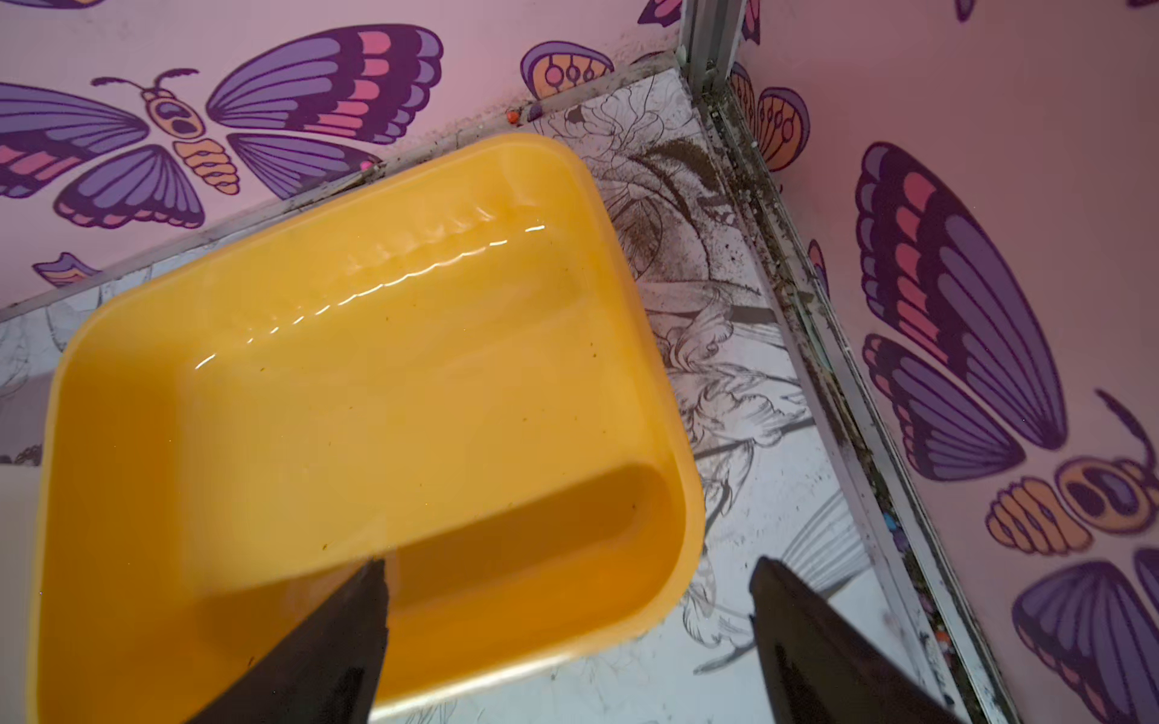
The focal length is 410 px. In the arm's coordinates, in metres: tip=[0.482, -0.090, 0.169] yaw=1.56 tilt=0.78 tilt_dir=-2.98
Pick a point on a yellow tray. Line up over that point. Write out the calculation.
Yellow tray: pixel (392, 383)
Spot straight below the gripper: (615, 530)
Offset right in the image ≈ -0.153 m
Offset up in the image ≈ 0.086 m
Image right, in the arm's axes = (cos(yaw), sin(yaw)) = (cos(1.56), sin(1.56)) = (0.011, 1.000)
Image up, in the arm's axes = (-sin(yaw), cos(yaw)) = (-1.000, 0.011)
Move = offset right × image right + offset up × image up = -0.153 × (0.011, 1.000) + 0.086 × (-1.000, 0.011) = (-0.088, -0.152) m
Target = tip + move = (0.482, -0.090) + (-0.088, -0.152) = (0.394, -0.242) m
Length of the move = √((-0.088)² + (-0.152)²) = 0.176 m
Lined up to begin with (within 0.02 m)? 0.176 ≥ 0.02, so no
